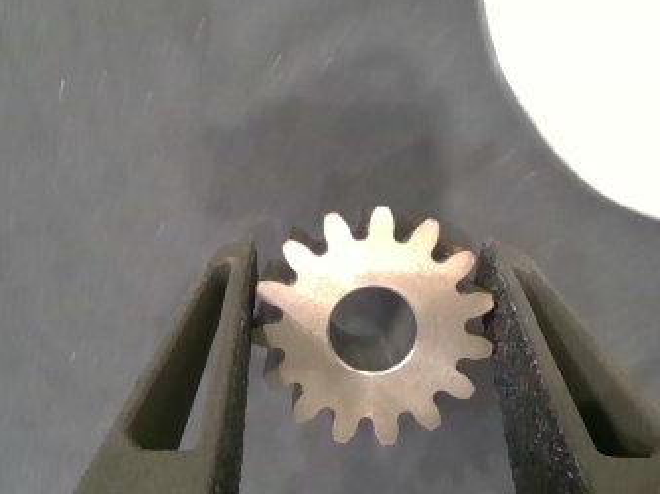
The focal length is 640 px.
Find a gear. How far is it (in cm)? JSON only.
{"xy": [366, 372], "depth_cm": 11.1}
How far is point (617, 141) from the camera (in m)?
0.156
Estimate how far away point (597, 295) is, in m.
0.174
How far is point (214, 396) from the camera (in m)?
0.083
